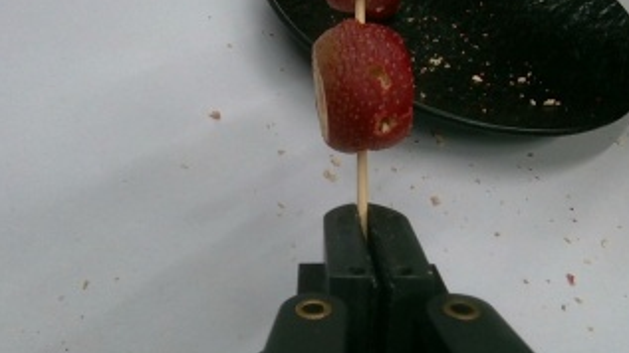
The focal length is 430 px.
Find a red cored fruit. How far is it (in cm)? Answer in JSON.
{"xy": [362, 72], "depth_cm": 7.6}
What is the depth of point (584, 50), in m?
0.23
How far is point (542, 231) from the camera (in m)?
0.17
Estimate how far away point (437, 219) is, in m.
0.17
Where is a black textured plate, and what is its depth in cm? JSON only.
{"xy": [526, 44], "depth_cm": 23.3}
